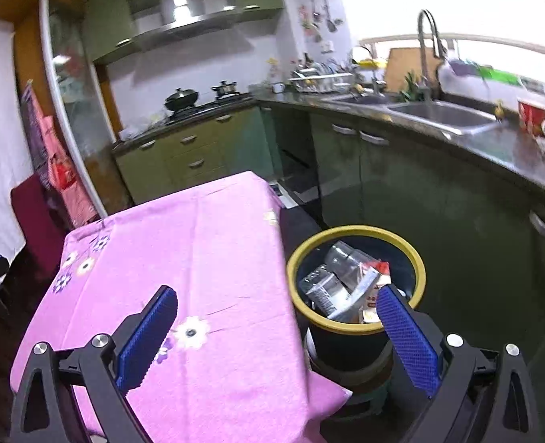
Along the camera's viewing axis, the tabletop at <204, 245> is 0.434 m out.
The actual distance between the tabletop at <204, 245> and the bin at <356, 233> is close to 0.287 m.
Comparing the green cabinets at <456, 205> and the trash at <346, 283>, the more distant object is the green cabinets.
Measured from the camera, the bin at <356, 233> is 0.458 m away.
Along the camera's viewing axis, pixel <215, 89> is 1.868 m out.
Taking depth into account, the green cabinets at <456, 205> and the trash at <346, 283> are 0.379 m apart.
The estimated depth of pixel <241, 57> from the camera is 2.024 m.
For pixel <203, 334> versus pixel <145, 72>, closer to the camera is pixel <203, 334>.
